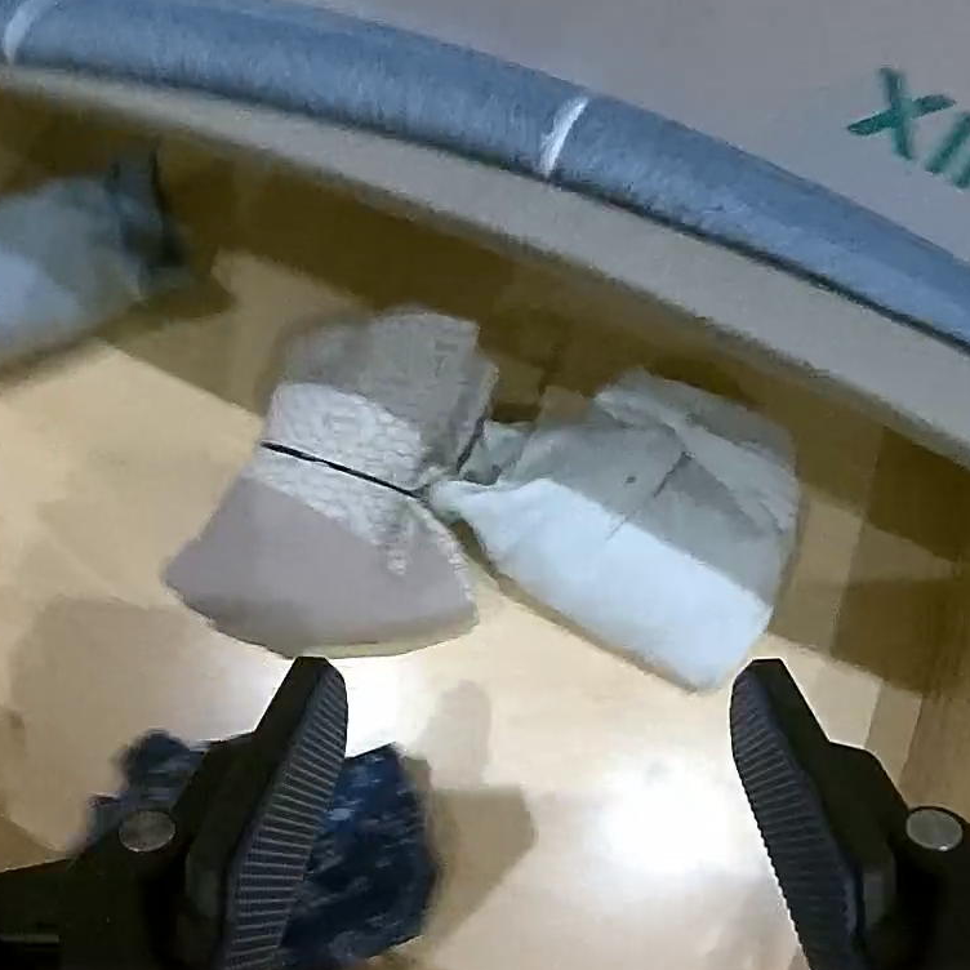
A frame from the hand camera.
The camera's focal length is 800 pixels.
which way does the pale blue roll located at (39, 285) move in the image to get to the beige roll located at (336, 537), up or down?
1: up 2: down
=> 2: down
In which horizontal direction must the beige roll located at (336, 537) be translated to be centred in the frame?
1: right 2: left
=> 1: right
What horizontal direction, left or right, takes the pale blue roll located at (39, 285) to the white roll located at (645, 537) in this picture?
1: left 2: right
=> 2: right
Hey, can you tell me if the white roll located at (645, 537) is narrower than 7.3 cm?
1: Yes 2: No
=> 2: No
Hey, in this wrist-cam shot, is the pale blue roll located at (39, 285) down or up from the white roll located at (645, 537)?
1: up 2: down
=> 1: up
